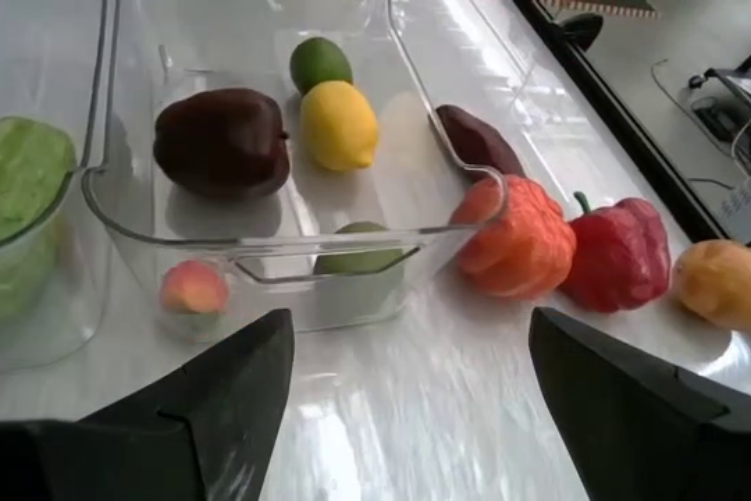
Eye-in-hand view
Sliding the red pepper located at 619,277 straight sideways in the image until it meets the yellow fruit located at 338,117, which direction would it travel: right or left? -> left
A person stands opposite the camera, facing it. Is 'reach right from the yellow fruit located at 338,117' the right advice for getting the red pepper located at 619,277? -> no
